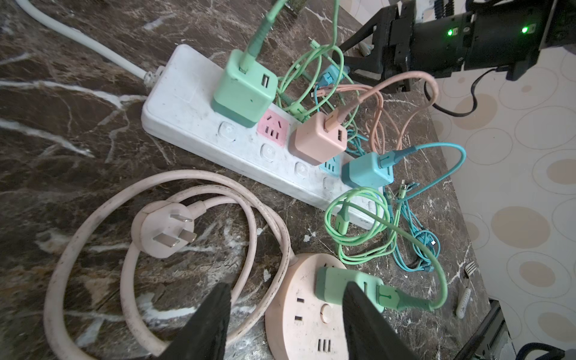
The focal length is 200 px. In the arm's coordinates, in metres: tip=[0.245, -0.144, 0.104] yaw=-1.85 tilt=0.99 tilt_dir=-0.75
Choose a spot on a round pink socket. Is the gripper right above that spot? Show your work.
Round pink socket: at (308, 314)
Spot straight below the gripper: (216, 283)
Error right in the picture ≈ 0.075 m
Error up in the picture ≈ -0.024 m
Picture right, in the arm's axes = (cos(yaw), sin(yaw)) = (cos(-1.85), sin(-1.85)) = (-0.276, -0.961)
Picture up, in the arm's axes = (-sin(yaw), cos(yaw)) = (0.961, -0.276)
Move = error right · picture right + error up · picture up = 0.075 · (-0.276, -0.961) + (-0.024) · (0.961, -0.276) = (-0.044, -0.065) m
Goal = tip + move = (0.245, -0.144) + (-0.044, -0.065) = (0.201, -0.209) m
Distance to move = √((-0.044)² + (-0.065)²) = 0.078 m
Lined up (within 0.02 m)? 0.078 ≥ 0.02, so no
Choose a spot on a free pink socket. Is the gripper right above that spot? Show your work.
Free pink socket: at (272, 128)
Spot straight below the gripper: (216, 283)
Error right in the picture ≈ 0.031 m
Error up in the picture ≈ 0.136 m
Picture right, in the arm's axes = (cos(yaw), sin(yaw)) = (cos(-1.85), sin(-1.85)) = (-0.276, -0.961)
Picture up, in the arm's axes = (-sin(yaw), cos(yaw)) = (0.961, -0.276)
Move = error right · picture right + error up · picture up = 0.031 · (-0.276, -0.961) + 0.136 · (0.961, -0.276) = (0.122, -0.067) m
Goal = tip + move = (0.245, -0.144) + (0.122, -0.067) = (0.367, -0.211) m
Distance to move = √(0.122² + (-0.067)²) = 0.139 m
Lined up (within 0.02 m)? 0.139 ≥ 0.02, so no
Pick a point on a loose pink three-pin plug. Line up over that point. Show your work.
Loose pink three-pin plug: at (162, 228)
Spot straight below the gripper: (216, 283)
Error right in the picture ≈ -0.048 m
Error up in the picture ≈ 0.035 m
Picture right, in the arm's axes = (cos(yaw), sin(yaw)) = (cos(-1.85), sin(-1.85)) = (-0.276, -0.961)
Picture up, in the arm's axes = (-sin(yaw), cos(yaw)) = (0.961, -0.276)
Move = error right · picture right + error up · picture up = -0.048 · (-0.276, -0.961) + 0.035 · (0.961, -0.276) = (0.047, 0.036) m
Goal = tip + move = (0.245, -0.144) + (0.047, 0.036) = (0.292, -0.108) m
Distance to move = √(0.047² + 0.036²) = 0.059 m
Lined up to begin with (within 0.02 m)? 0.059 ≥ 0.02, so no
